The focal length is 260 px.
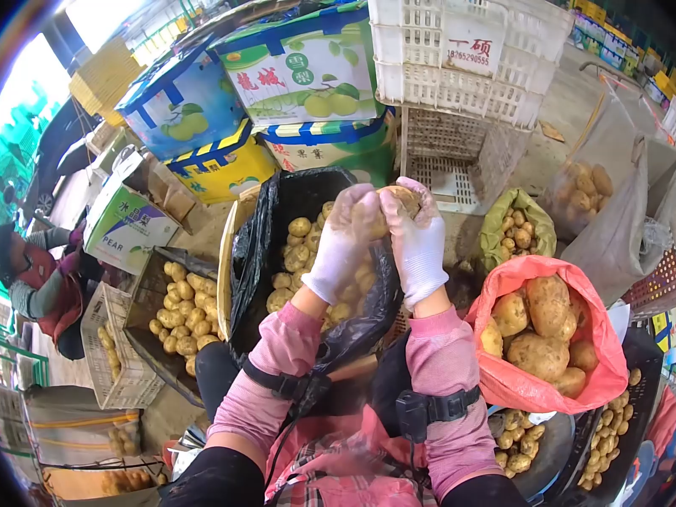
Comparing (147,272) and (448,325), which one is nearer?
(448,325)

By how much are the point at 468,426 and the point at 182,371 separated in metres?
0.870

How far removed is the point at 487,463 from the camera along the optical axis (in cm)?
18.8

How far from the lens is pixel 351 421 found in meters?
0.561

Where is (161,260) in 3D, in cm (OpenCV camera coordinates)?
(-77.0, 1.5, 94.5)

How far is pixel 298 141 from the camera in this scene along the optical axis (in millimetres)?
812

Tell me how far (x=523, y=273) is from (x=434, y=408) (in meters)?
0.232

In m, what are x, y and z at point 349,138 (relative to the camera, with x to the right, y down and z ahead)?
(0.033, -0.362, 0.761)

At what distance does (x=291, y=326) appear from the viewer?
302 millimetres

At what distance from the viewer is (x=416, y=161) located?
1020 mm

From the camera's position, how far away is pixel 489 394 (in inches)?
13.24

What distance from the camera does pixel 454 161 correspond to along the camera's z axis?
3.257 ft

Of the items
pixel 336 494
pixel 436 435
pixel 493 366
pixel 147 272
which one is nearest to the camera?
pixel 336 494

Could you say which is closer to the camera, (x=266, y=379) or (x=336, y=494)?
(x=336, y=494)

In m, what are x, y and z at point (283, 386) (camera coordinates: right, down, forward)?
(-0.073, 0.169, 0.299)

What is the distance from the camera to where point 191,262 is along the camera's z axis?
0.800 m

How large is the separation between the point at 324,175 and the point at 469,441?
61.0cm

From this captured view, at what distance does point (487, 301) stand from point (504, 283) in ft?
0.321

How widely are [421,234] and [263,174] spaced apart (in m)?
0.890

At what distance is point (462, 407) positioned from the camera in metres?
0.246

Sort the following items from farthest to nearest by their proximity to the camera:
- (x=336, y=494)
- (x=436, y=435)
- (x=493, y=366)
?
(x=493, y=366)
(x=436, y=435)
(x=336, y=494)

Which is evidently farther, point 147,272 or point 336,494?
point 147,272

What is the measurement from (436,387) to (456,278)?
1.886 ft
